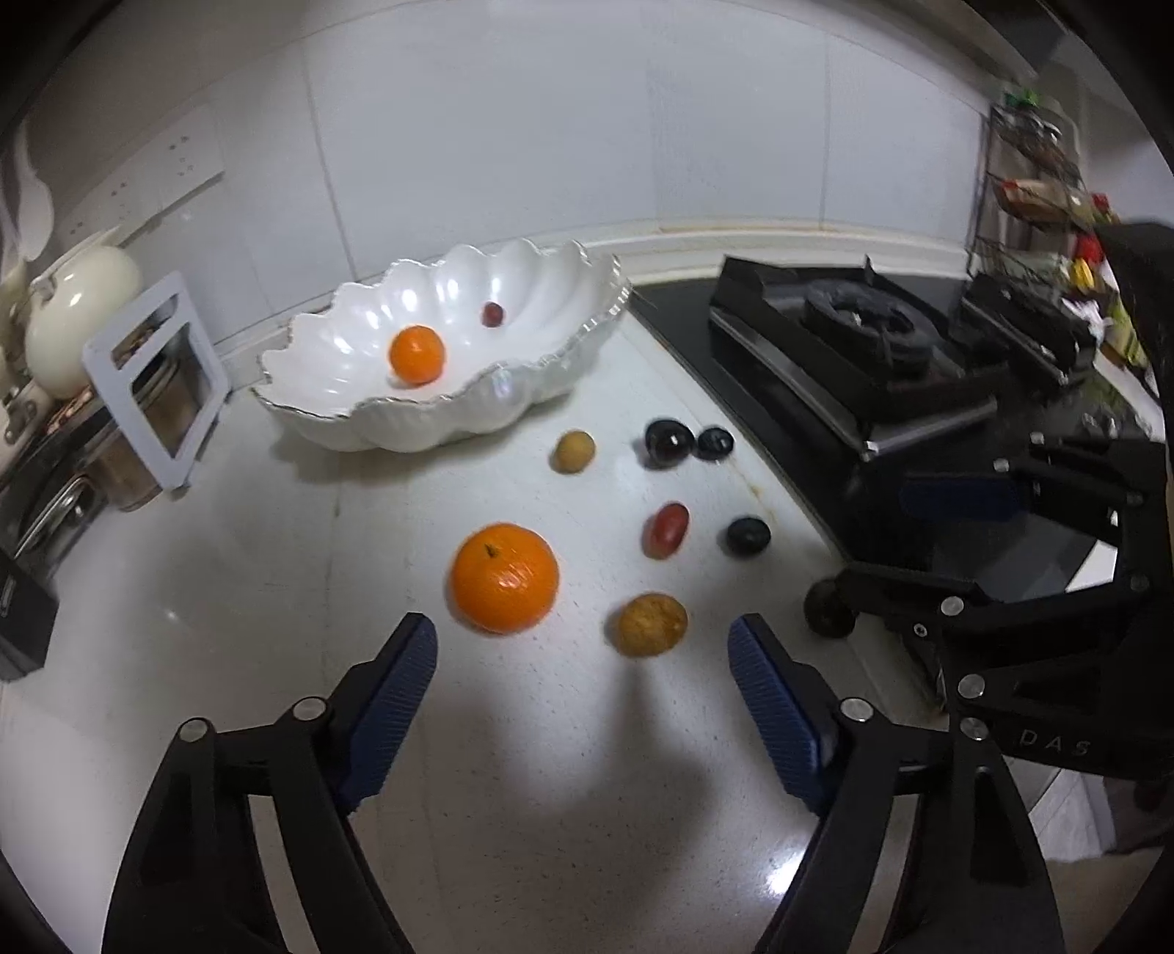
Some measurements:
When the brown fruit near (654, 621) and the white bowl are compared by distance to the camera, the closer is the brown fruit.
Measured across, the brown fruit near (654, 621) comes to 3 cm.
